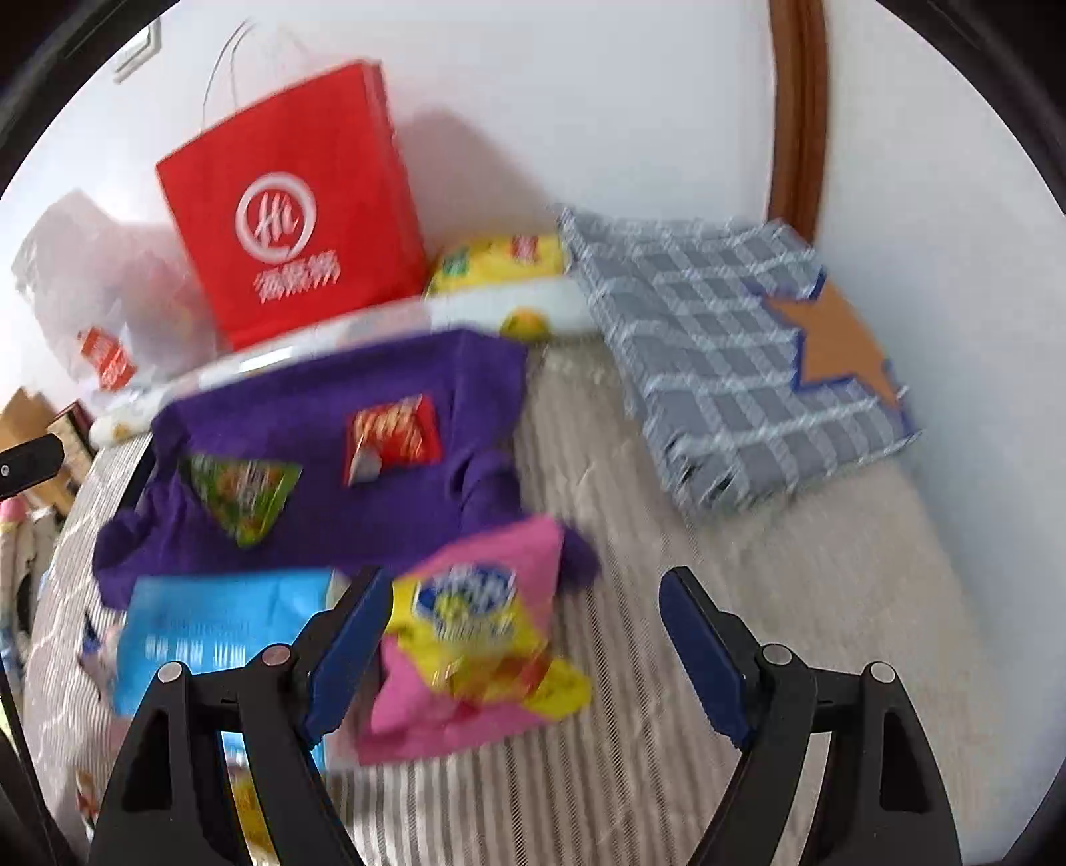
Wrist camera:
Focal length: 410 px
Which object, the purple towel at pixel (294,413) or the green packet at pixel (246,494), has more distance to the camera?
purple towel

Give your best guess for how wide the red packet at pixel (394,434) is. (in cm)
6.2

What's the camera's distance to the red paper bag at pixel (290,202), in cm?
25.4

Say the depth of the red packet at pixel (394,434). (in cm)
25.3

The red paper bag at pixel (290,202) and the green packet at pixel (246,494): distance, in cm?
24.5

